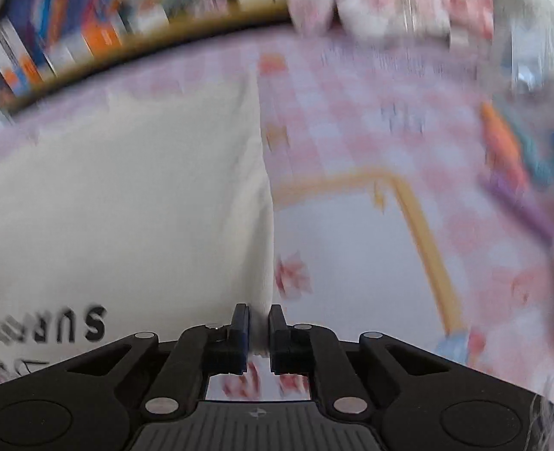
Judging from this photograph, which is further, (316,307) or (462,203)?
(462,203)

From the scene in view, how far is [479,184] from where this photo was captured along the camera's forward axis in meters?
0.22

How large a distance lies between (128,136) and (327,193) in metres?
0.18

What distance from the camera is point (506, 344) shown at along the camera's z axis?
15.1 cm

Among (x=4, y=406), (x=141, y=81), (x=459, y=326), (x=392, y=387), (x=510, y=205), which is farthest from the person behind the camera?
(x=141, y=81)

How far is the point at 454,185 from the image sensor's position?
0.22 meters

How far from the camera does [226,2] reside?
17.00 inches

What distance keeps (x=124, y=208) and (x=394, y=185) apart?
202 mm

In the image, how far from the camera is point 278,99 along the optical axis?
31.1 cm

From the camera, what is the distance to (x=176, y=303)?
0.17 m

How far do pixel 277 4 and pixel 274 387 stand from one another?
489 millimetres

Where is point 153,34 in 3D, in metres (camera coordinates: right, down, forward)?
(-0.195, -0.314, 0.429)

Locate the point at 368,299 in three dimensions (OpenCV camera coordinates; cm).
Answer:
(5.5, 4.4, 18.5)

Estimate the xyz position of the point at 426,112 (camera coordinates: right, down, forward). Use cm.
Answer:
(14.4, -10.8, 27.2)

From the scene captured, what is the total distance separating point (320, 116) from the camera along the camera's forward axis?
28.6 cm

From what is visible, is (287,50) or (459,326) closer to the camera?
(459,326)

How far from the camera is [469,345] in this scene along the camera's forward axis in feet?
0.51

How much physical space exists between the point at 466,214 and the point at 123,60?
0.55 metres

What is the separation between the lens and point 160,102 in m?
0.28

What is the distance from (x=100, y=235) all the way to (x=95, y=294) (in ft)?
0.15

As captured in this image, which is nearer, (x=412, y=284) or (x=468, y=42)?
(x=412, y=284)

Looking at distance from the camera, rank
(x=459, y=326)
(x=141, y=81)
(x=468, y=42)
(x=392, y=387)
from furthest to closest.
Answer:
1. (x=141, y=81)
2. (x=468, y=42)
3. (x=459, y=326)
4. (x=392, y=387)

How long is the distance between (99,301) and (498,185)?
0.31 m
